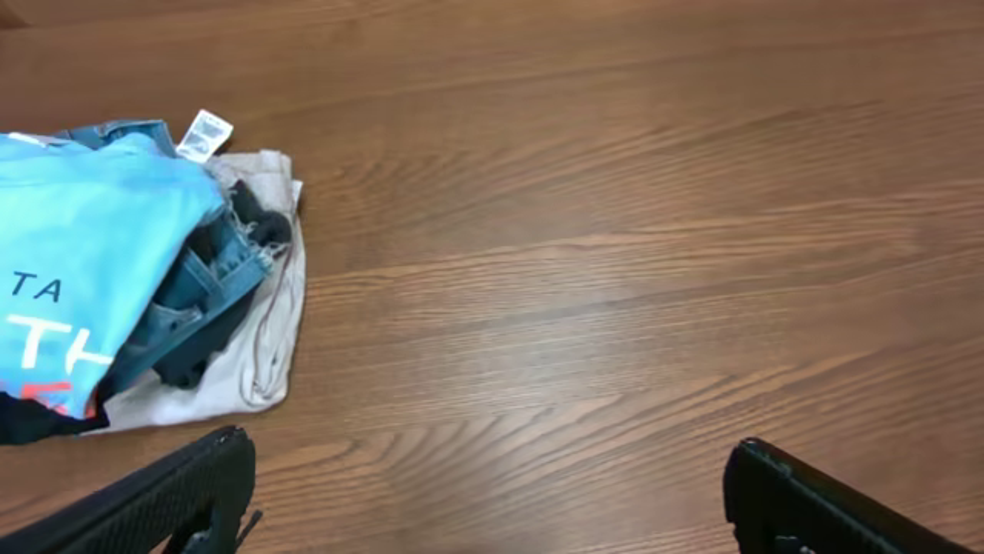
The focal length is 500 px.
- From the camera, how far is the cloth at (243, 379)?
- 42.7 centimetres
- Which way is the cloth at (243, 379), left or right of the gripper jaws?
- left
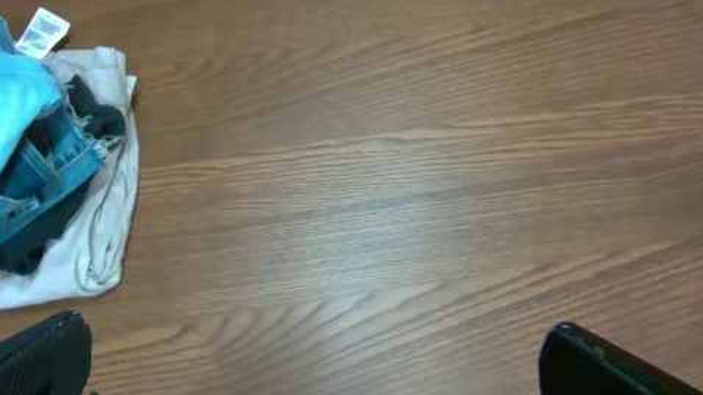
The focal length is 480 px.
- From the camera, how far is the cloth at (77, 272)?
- 42.4 centimetres
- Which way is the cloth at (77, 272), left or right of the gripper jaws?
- left
